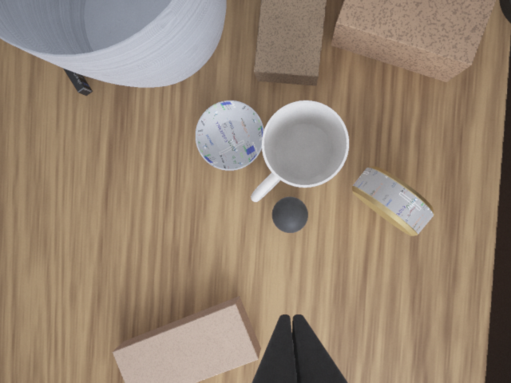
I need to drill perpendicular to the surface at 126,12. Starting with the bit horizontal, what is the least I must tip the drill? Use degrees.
90
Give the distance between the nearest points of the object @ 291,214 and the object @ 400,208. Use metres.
0.055
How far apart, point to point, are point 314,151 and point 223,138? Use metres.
0.114
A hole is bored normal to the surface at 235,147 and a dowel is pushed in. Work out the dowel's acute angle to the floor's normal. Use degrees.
0
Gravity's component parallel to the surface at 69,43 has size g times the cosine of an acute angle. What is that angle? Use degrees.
12
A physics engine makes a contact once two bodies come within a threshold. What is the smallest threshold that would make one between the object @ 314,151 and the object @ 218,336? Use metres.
0.124
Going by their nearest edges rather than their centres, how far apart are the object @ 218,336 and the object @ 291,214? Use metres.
0.101
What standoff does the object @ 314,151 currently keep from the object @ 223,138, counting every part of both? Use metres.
0.008
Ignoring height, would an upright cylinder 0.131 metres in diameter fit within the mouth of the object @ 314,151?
Nope
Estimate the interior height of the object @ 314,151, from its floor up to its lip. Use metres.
0.082
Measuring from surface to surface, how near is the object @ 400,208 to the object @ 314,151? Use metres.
0.026
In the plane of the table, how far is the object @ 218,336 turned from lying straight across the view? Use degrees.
23
